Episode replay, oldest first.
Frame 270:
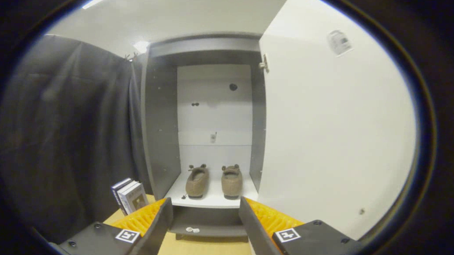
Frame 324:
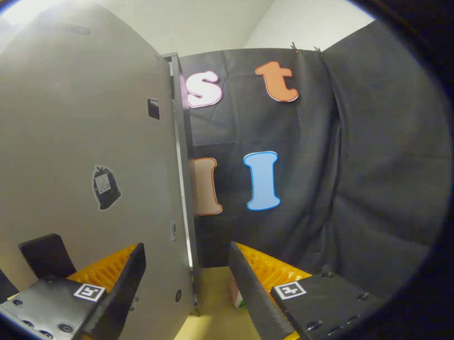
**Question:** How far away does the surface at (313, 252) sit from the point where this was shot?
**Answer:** About 31.9 inches.

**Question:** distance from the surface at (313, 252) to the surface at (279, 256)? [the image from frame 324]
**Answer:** About 7.6 inches.

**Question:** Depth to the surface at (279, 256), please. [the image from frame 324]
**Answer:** About 32.8 inches.

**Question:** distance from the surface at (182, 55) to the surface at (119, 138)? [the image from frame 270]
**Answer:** About 30.5 inches.

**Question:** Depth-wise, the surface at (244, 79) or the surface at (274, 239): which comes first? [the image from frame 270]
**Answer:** The surface at (274, 239).

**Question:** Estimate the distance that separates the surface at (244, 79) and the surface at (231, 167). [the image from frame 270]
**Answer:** About 19.2 inches.

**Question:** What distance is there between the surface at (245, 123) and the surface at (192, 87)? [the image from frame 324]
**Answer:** About 13.3 inches.

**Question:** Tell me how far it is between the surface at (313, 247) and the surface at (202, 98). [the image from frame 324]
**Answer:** About 40.7 inches.

